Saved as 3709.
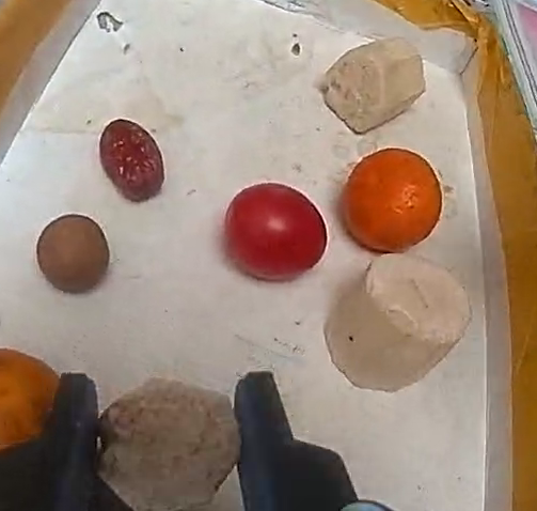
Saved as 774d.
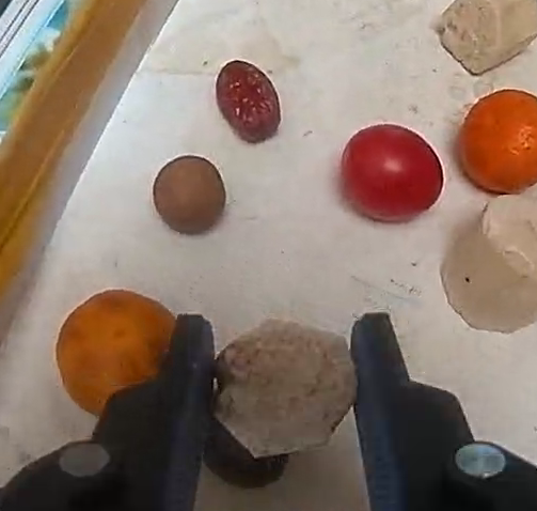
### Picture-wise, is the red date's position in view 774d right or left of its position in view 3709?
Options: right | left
right

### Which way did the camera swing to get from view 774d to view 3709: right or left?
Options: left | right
right

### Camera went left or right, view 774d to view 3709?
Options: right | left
right

